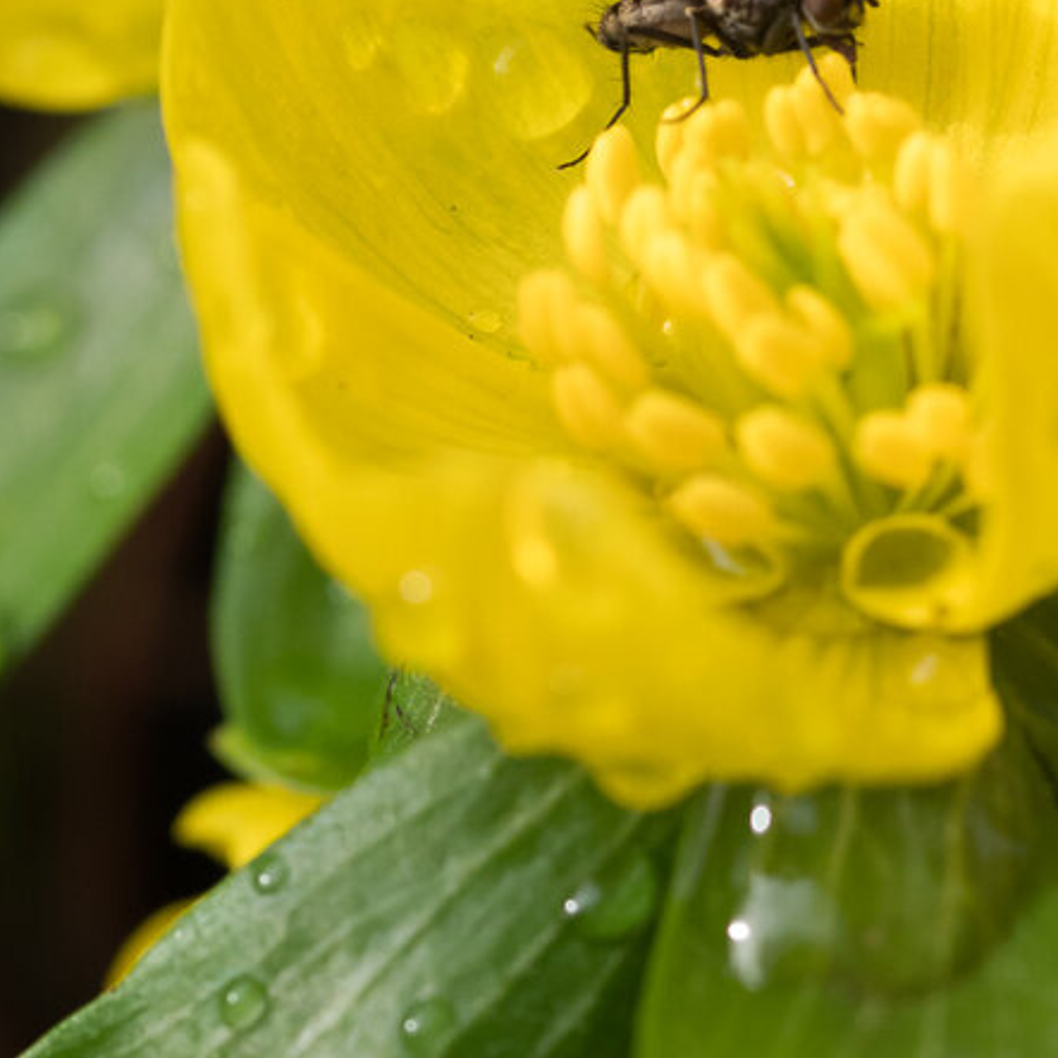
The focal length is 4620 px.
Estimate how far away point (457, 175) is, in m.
0.096
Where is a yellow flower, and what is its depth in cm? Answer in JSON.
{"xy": [767, 249], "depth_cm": 9.4}
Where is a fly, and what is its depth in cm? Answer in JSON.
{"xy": [722, 5], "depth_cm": 9.4}
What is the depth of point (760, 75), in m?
0.097
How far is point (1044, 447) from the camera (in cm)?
8.2
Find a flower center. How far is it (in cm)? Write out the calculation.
Location: (774, 345)
Endpoints: (684, 115), (889, 619)
Span in pixels = sqrt((889 - 684)^2 + (619 - 115)^2) = 544 px
True span: about 1.1 cm
Distance = focal length * true span / span in pixels = 4620 * 1.1 / 544 = 9.3 cm
